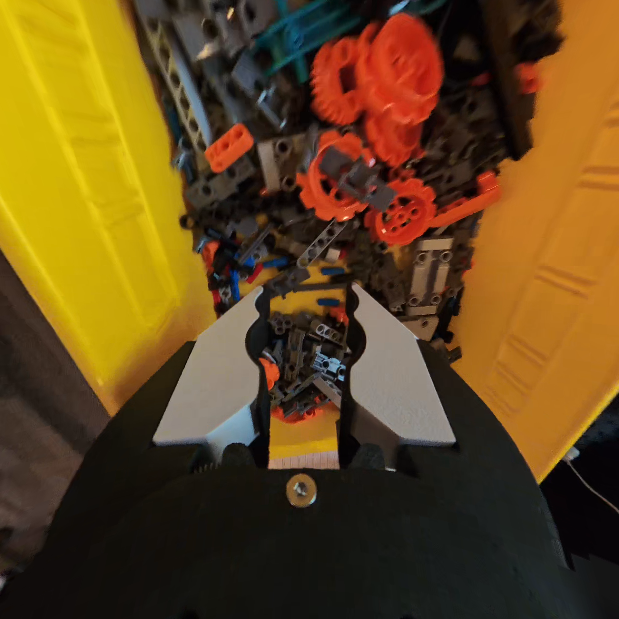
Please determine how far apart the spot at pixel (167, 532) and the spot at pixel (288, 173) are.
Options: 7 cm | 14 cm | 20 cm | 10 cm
14 cm
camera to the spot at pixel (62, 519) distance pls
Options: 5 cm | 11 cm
5 cm
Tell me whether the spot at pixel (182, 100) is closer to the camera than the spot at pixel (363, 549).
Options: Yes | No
No
